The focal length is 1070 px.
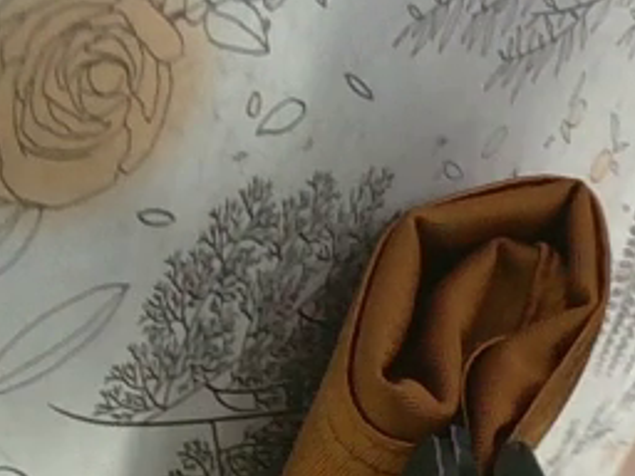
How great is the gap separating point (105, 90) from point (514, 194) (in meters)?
0.078

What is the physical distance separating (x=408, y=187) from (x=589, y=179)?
74mm

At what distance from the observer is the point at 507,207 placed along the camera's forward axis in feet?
0.571

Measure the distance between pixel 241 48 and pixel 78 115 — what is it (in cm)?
2.4

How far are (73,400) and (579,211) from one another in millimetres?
86

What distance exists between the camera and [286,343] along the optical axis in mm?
170

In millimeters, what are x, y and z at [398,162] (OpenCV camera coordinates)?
(13, -12, 171)

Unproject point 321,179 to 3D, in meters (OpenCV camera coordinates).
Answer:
(0.001, -0.008, 0.157)

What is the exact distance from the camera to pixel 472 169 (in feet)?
0.624

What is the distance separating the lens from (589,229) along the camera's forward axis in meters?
0.174

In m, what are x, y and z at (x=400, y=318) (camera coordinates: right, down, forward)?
(0.013, 0.012, 0.161)

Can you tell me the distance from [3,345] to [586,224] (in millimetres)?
94

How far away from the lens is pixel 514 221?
17.4 centimetres

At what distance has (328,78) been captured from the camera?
14.8cm

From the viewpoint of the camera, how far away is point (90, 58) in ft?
0.385

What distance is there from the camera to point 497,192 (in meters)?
0.176

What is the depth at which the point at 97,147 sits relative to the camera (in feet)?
0.405
